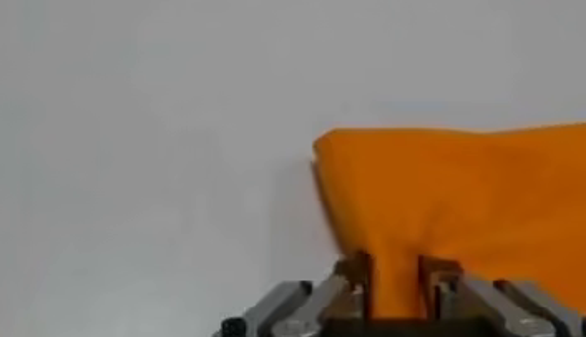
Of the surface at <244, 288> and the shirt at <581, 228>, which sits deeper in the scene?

the shirt at <581, 228>

